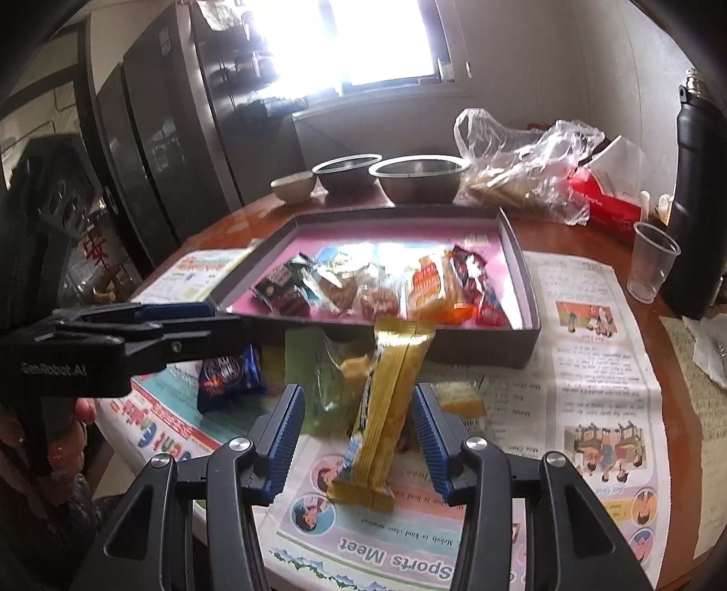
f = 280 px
How far does the camera sit from the spot at pixel (212, 266)?
=> 432 millimeters
Find the distance between the spot at pixel (311, 127) and the camera.
=> 1224 millimeters
Check whether the distance from the camera to the spot at pixel (570, 423) is below 210 millimeters.
=> yep
Which one is more distant from the lens: the spot at pixel (461, 441) or the spot at pixel (500, 174)?
=> the spot at pixel (500, 174)
Less than 2000 millimeters between the lens and the spot at pixel (292, 112)?
=> yep
Calculate the distance from the spot at pixel (461, 441) to the spot at pixel (570, 423).
=> 126 millimeters
How far is the spot at pixel (311, 127) to the spot at pixel (292, 112)?
=> 222 millimeters
